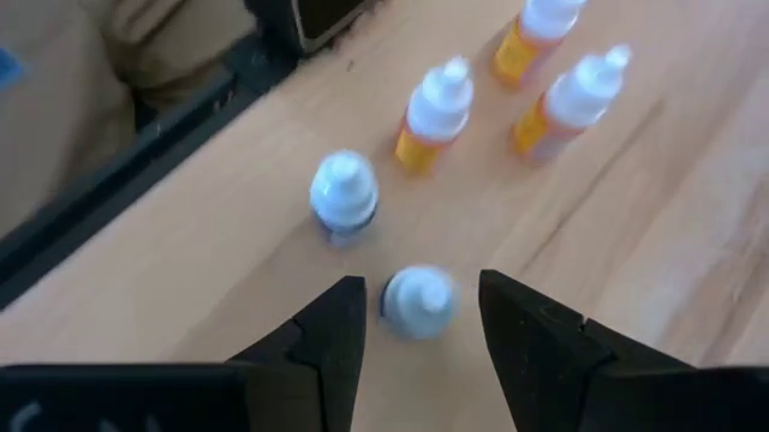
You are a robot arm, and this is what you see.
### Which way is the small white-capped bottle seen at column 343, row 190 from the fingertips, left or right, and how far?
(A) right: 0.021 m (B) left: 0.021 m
(B)

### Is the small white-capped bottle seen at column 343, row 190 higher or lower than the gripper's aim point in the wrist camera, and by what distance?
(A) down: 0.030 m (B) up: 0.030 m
(B)

